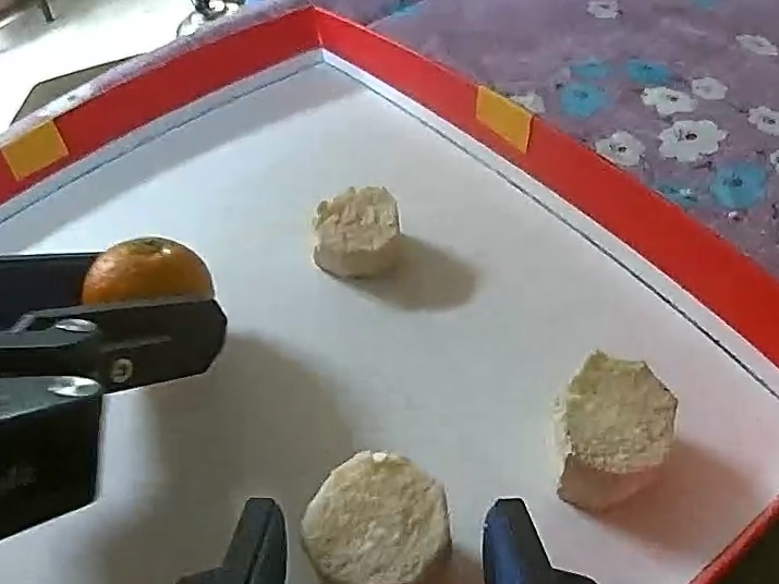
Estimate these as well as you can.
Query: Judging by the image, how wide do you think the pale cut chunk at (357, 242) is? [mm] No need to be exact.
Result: 24 millimetres
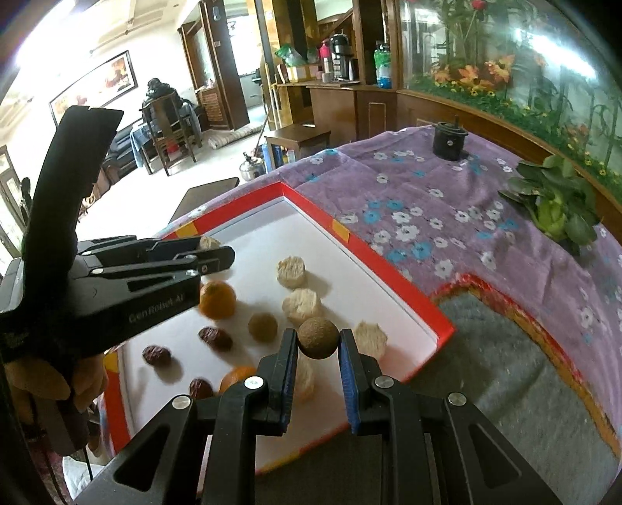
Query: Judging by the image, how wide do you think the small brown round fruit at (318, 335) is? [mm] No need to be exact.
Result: 19 millimetres
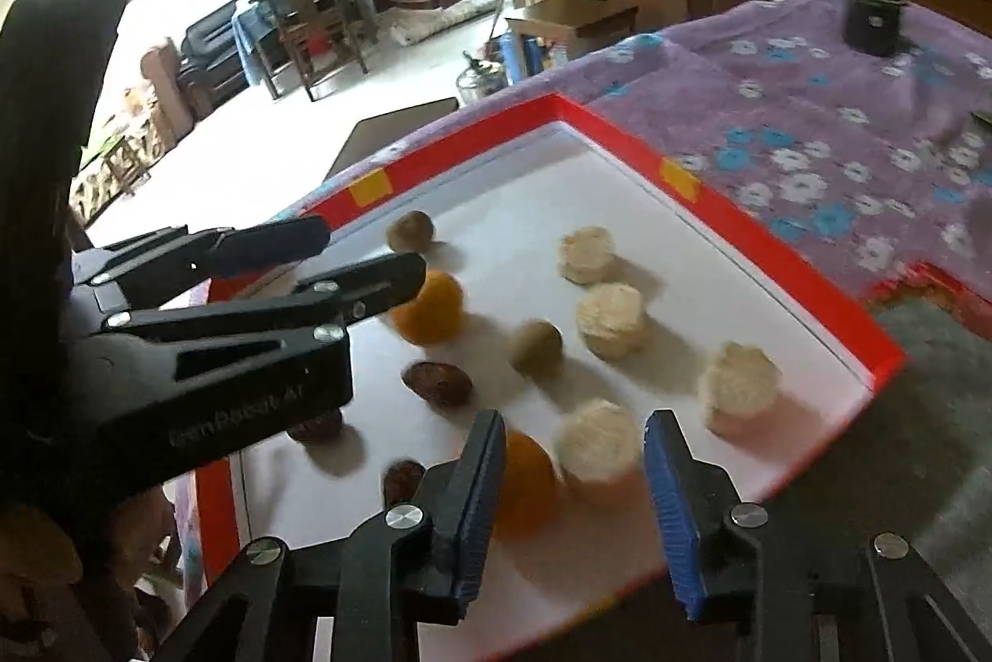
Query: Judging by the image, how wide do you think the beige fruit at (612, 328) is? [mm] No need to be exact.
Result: 26 millimetres
